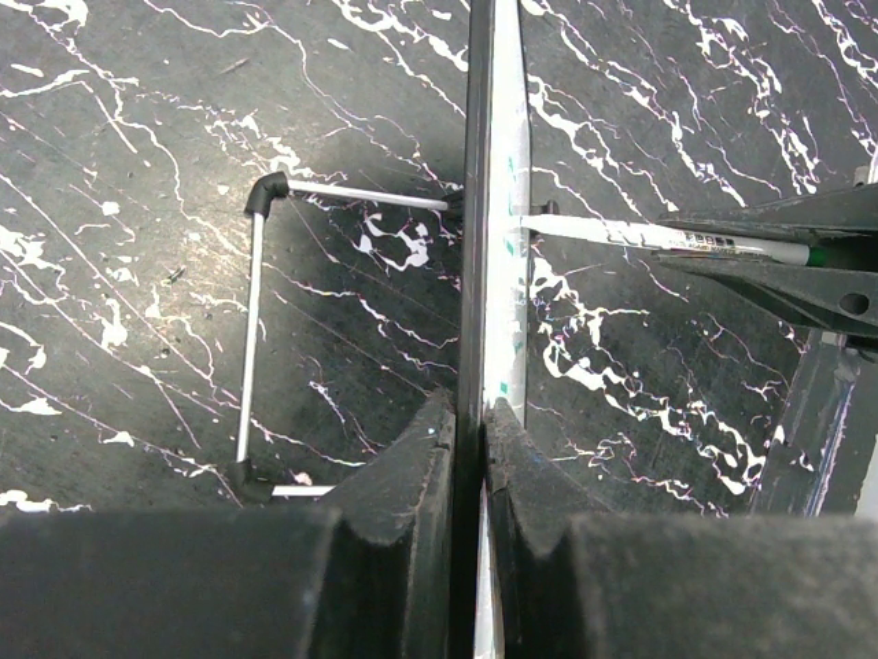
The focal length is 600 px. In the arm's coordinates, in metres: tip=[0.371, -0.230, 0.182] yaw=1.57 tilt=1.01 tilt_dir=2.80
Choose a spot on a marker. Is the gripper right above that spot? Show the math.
Marker: pixel (611, 232)
Going straight down, the gripper lands at: (314, 385)
Error right in the picture ≈ 0.099 m
Error up in the picture ≈ 0.067 m
Picture right, in the arm's axes = (cos(yaw), sin(yaw)) = (cos(1.57), sin(1.57)) = (0.001, 1.000)
Picture up, in the arm's axes = (-sin(yaw), cos(yaw)) = (-1.000, 0.001)
Move = error right × picture right + error up × picture up = 0.099 × (0.001, 1.000) + 0.067 × (-1.000, 0.001) = (-0.067, 0.099) m
Target = tip + move = (0.371, -0.230) + (-0.067, 0.099) = (0.304, -0.131) m
Length of the move = √((-0.067)² + 0.099²) = 0.120 m
Lined up (within 0.02 m)? 0.120 ≥ 0.02, so no
